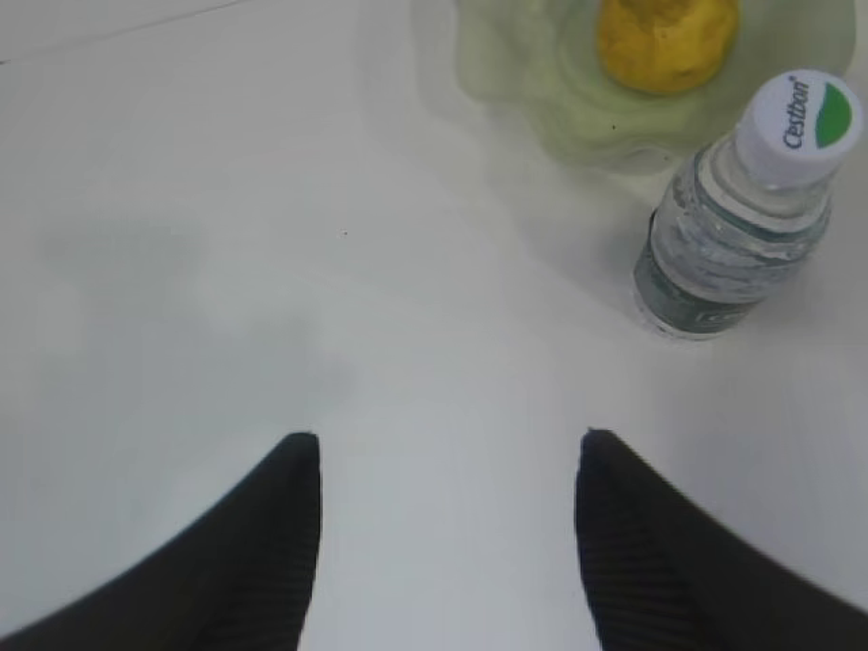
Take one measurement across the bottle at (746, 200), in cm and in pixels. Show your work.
Real size ≈ 5.7 cm
Edge pixels: (698, 152), (805, 259)
Size in pixels = √((805 - 698)² + (259 - 152)²) = 151 px
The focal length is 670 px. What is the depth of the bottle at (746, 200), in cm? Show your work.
Depth = focal length · real size / size in pixels = 670 · 5.7 / 151 = 25.3 cm
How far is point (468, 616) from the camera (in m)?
0.338
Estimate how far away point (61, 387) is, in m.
0.416
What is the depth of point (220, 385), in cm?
39.8
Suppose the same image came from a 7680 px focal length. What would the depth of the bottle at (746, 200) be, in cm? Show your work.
Depth = focal length · real size / size in pixels = 7680 · 5.7 / 151 = 289.9 cm
